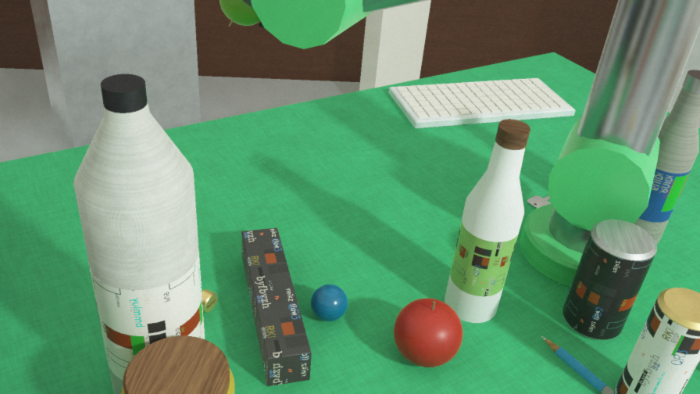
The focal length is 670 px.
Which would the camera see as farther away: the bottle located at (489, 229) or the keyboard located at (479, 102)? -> the keyboard
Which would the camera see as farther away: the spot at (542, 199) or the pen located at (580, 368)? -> the spot at (542, 199)
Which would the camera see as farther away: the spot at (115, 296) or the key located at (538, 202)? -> the key located at (538, 202)
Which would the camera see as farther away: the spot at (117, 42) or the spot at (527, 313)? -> the spot at (117, 42)
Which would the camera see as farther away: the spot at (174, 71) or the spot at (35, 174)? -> the spot at (174, 71)
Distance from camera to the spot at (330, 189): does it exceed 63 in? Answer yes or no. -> no
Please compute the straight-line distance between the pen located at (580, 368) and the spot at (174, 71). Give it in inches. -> 87.3 in
